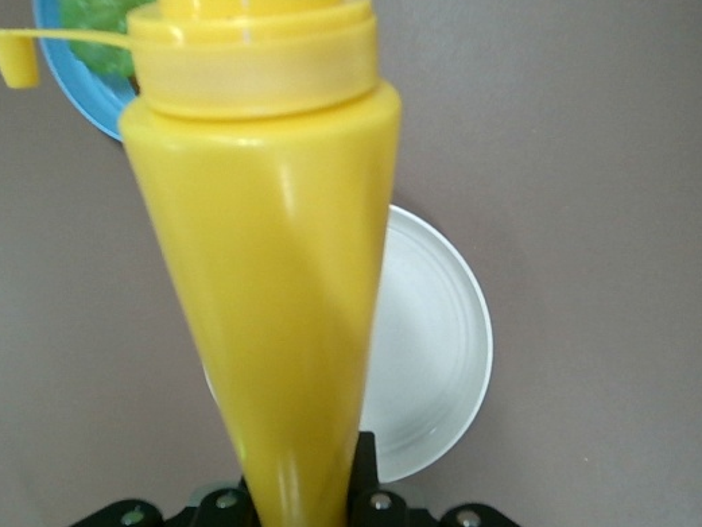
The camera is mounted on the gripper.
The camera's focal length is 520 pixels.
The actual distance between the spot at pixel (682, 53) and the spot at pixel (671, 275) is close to 0.14 m.
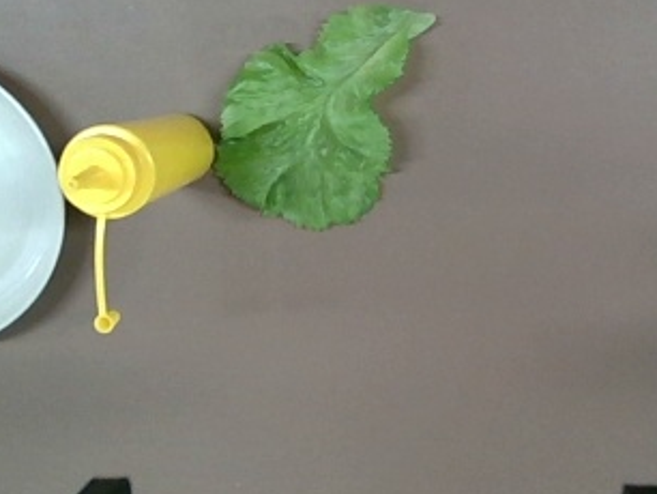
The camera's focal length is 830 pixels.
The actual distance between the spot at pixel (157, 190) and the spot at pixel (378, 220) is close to 0.16 m.
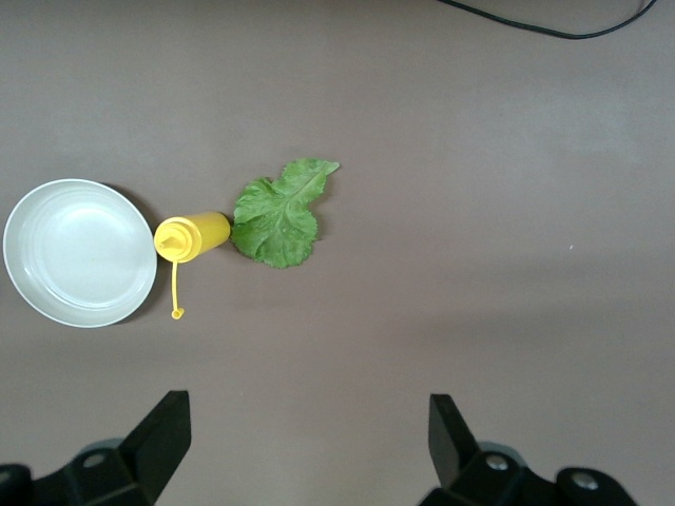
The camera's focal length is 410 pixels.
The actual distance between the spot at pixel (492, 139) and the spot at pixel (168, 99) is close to 0.43 m.
